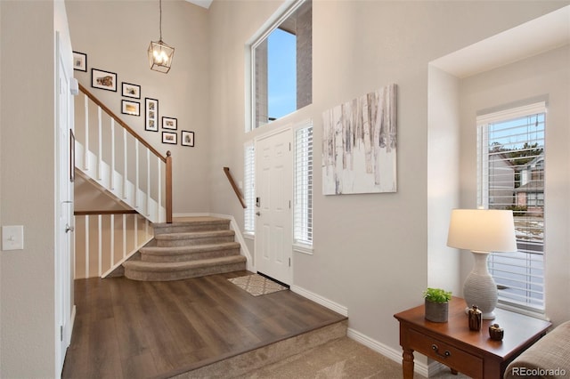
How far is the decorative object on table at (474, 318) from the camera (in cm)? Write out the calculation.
Edges: (474, 305), (474, 331)
Real size: about 14.3 cm
Size in pixels = 331 - 305 = 26 px
Focal length: about 310 px
Distance = focal length * real size / size in pixels = 310 * 14.3 / 26 = 170.5 cm
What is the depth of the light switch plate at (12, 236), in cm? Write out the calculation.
Edges: (12, 225), (12, 250)
Real size: about 13.0 cm
Size in pixels = 250 - 225 = 25 px
Distance = focal length * real size / size in pixels = 310 * 13.0 / 25 = 161.2 cm
